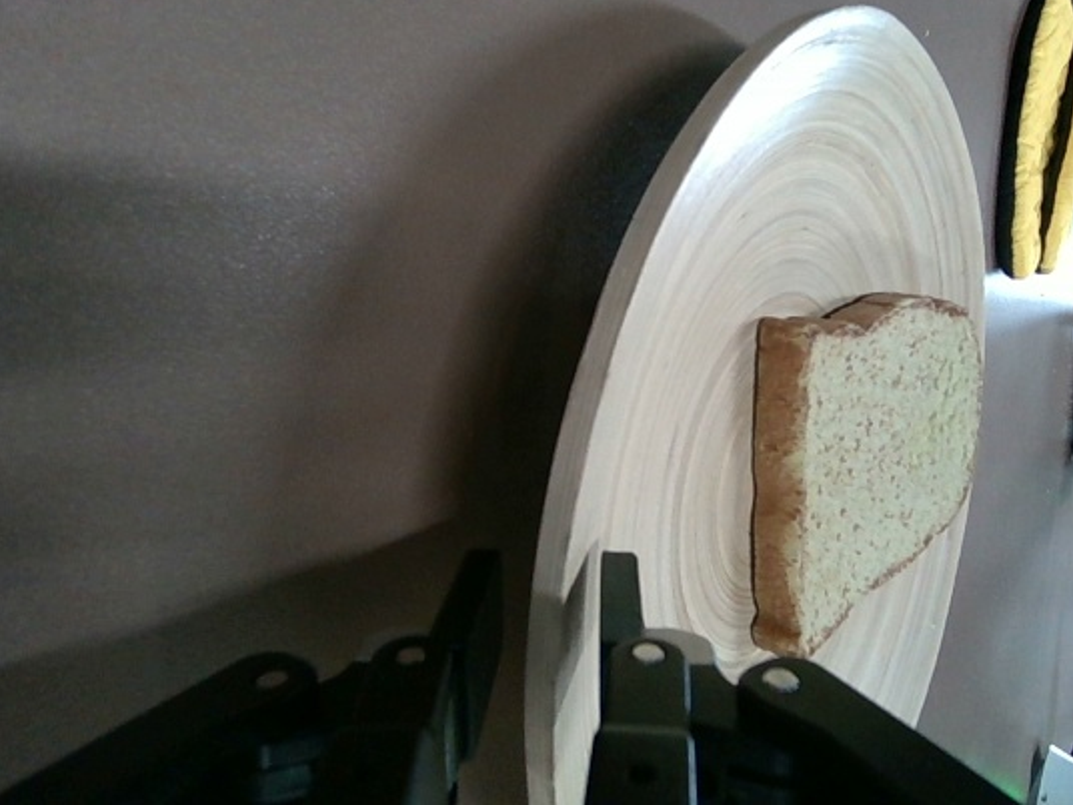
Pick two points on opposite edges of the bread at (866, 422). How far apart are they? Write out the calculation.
Physical size ≈ 11.4 cm
Endpoints: (860, 600), (872, 295)
Size in pixels = √((872 − 860)² + (600 − 295)²) = 305 px
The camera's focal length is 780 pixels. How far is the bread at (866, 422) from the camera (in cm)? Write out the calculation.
Depth = focal length × physical size / size in pixels = 780 × 11.4 / 305 = 29.2 cm
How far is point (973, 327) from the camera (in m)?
0.327
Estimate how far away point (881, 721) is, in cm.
10.1
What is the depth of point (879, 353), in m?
0.278
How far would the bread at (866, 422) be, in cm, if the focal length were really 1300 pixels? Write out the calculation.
Depth = focal length × physical size / size in pixels = 1300 × 11.4 / 305 = 48.6 cm
